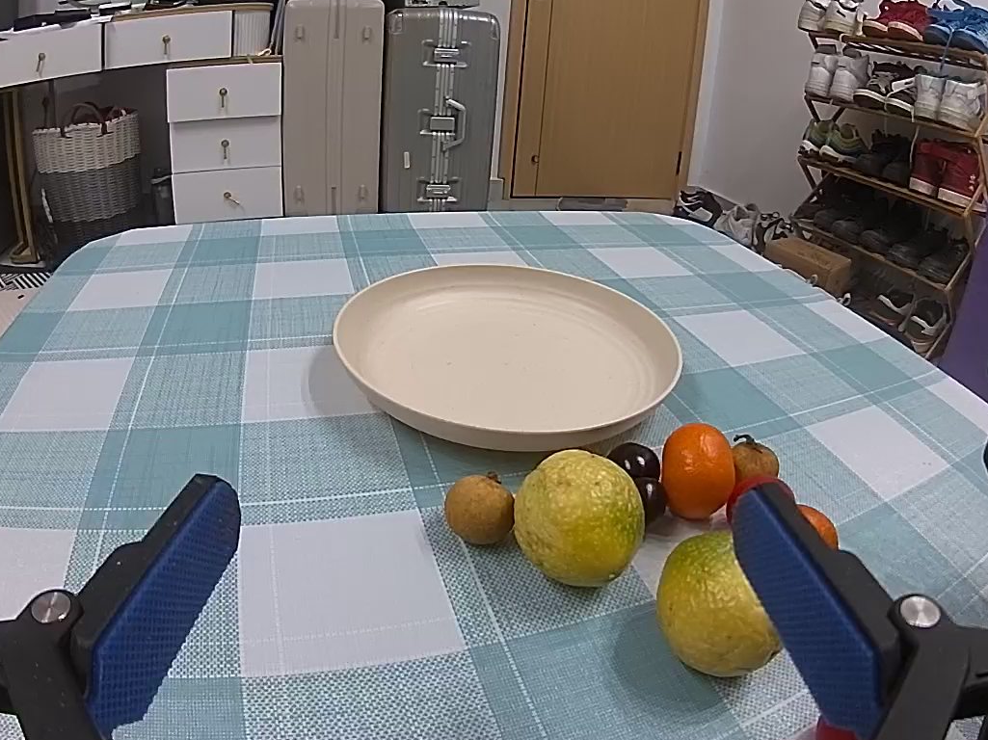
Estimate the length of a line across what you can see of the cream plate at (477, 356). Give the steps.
True size: about 22.6 cm
Opposite edges: (337, 352), (681, 364)
Apparent size = sqrt((681 - 337)^2 + (364 - 352)^2) = 344 px
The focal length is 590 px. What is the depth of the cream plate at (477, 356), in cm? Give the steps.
Distance from the camera = focal length * true size / apparent size = 590 * 22.6 / 344 = 38.8 cm
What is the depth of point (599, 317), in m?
0.47
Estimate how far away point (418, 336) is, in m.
0.43
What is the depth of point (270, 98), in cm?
174.2
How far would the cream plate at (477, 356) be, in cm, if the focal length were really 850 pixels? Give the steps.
Distance from the camera = focal length * true size / apparent size = 850 * 22.6 / 344 = 55.8 cm
